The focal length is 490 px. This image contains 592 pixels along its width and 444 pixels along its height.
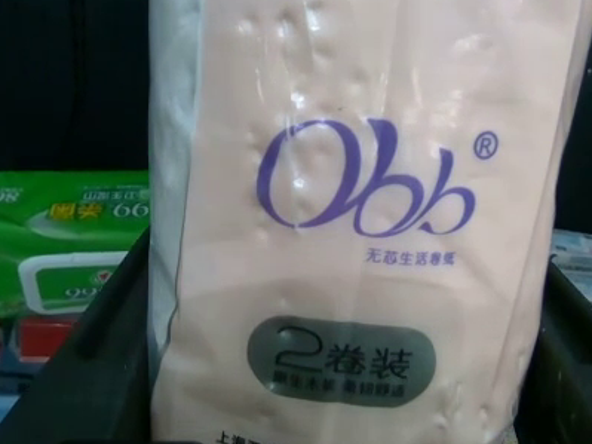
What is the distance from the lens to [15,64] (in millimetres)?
540

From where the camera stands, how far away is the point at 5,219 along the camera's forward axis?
0.299m

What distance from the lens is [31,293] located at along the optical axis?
32.7 cm

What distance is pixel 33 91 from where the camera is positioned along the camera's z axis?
1.818ft

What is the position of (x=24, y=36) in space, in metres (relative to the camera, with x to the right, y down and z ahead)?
(-0.292, -0.200, 0.522)

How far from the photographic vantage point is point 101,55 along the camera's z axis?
54.4 centimetres

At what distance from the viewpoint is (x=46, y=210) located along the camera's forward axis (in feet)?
1.038

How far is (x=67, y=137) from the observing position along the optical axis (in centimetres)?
58.0

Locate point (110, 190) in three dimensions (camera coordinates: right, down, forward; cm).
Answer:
(-13.1, -2.2, 34.5)

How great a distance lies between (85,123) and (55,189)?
27.7cm

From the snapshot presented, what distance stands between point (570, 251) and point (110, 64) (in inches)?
21.78

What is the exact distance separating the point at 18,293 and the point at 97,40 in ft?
1.057

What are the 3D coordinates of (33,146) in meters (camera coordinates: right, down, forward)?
(-0.311, -0.090, 0.573)

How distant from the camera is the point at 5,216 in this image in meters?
0.300

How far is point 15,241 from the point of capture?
0.297 meters
